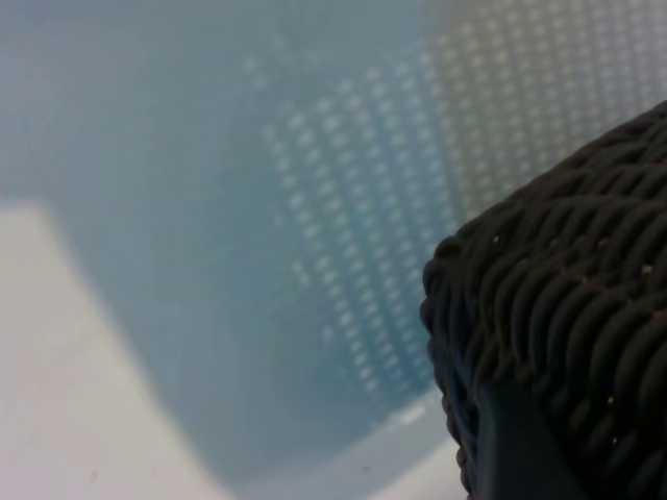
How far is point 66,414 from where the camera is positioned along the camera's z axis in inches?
5.14

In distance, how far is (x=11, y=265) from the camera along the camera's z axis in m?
0.12

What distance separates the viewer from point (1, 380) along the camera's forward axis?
0.12 meters
